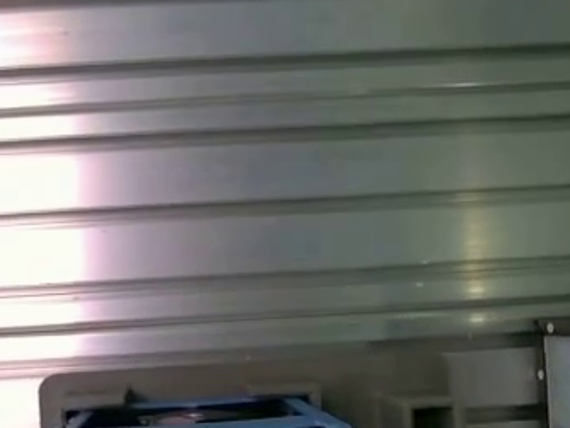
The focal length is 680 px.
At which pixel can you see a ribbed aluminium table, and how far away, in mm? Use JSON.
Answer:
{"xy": [321, 133], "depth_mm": 382}

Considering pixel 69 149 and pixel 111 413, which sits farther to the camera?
pixel 69 149

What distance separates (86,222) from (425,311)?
19.1 cm

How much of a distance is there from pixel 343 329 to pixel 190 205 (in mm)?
107

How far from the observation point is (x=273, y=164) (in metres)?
0.376

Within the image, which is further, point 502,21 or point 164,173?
point 502,21

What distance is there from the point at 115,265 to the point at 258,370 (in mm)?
95

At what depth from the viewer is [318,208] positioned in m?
0.377

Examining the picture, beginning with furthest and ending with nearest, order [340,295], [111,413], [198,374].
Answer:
[340,295] → [198,374] → [111,413]

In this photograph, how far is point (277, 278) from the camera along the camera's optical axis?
1.207 ft

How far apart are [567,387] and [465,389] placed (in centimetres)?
5.1

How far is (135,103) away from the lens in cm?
36.7

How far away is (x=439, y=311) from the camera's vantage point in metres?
0.381

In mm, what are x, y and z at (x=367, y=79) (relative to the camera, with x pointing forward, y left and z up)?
(391, -44, 73)

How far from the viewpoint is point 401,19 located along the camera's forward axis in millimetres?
398

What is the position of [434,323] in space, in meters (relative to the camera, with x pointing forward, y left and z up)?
(0.379, -0.080, -0.060)

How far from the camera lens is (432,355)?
0.372m

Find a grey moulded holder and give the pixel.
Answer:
(412, 389)

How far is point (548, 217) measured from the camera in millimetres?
398
